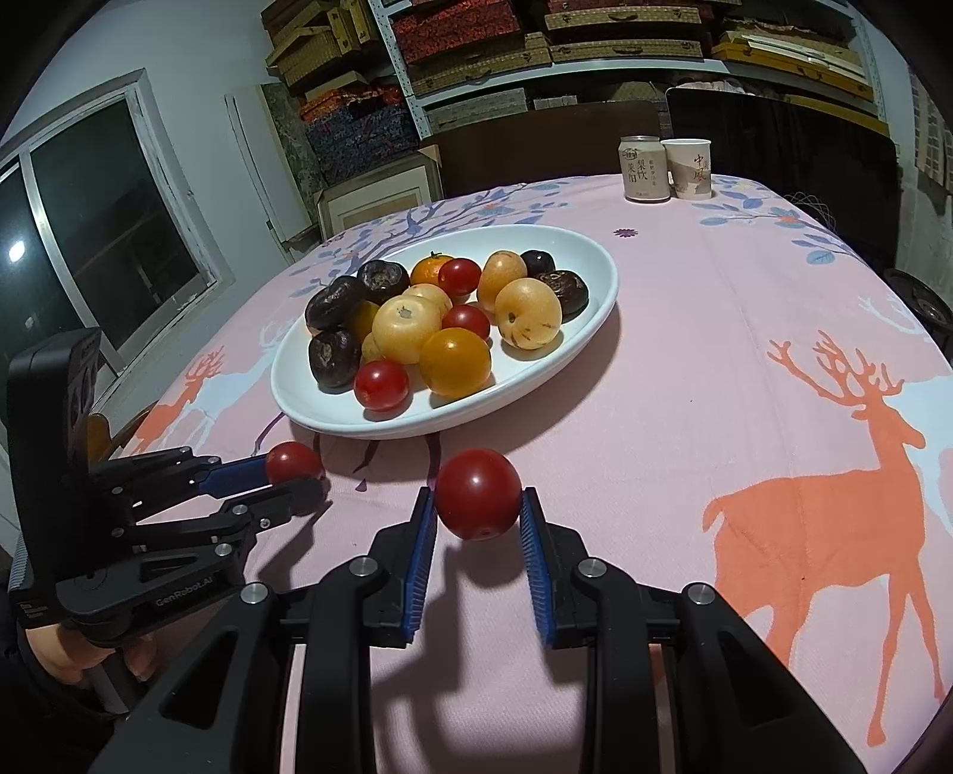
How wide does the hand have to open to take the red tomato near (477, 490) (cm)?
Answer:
3 centimeters
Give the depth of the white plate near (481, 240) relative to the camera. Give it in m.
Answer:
0.33 meters
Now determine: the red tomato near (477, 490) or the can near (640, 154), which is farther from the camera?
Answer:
the can
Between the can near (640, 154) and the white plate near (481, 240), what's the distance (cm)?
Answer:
26 centimeters
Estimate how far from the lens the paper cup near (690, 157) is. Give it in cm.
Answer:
33 centimeters
